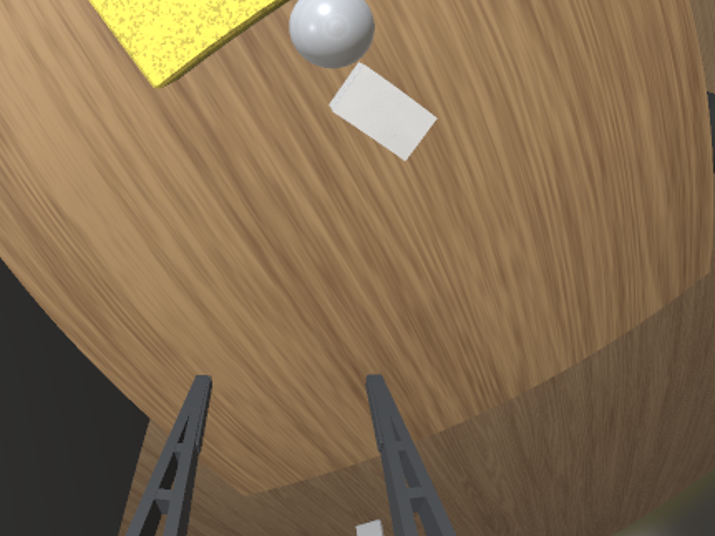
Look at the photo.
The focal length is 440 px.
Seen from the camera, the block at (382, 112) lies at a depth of 0.224 meters.
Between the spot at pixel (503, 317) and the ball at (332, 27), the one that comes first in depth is the ball at (332, 27).
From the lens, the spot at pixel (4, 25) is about 0.175 meters away.
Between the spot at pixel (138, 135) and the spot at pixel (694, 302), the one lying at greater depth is the spot at pixel (694, 302).
